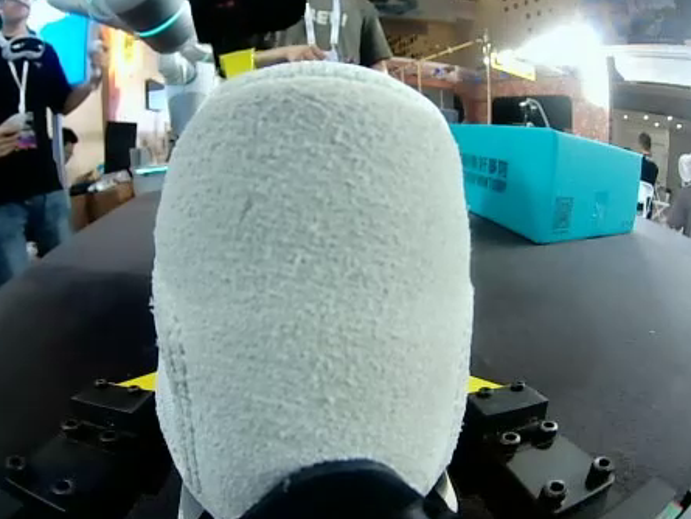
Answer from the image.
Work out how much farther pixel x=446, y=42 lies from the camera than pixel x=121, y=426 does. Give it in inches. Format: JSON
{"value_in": 196.1}
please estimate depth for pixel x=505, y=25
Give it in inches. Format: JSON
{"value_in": 169.1}
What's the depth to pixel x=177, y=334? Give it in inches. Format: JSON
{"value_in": 1.8}
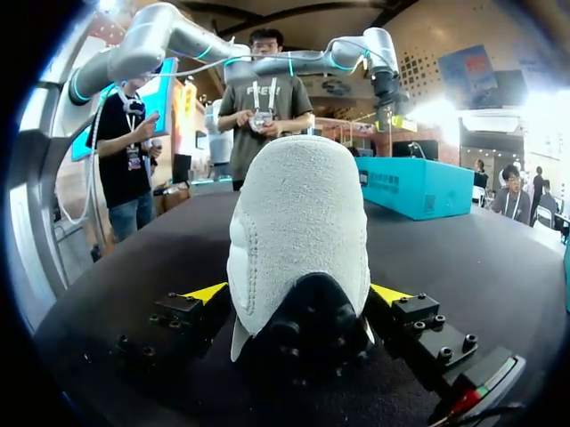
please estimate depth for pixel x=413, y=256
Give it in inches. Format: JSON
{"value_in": 8.7}
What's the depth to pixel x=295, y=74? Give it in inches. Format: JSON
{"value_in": 20.5}
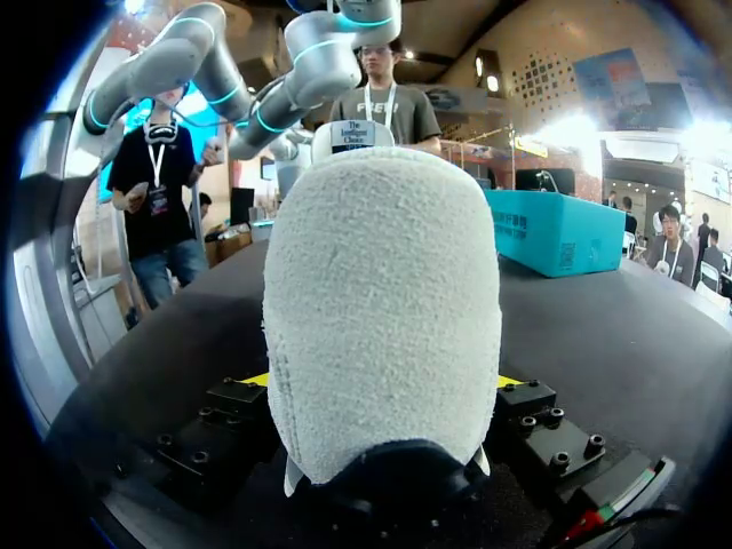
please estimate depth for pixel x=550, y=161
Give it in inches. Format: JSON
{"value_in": 166.4}
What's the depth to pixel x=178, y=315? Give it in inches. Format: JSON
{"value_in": 9.4}
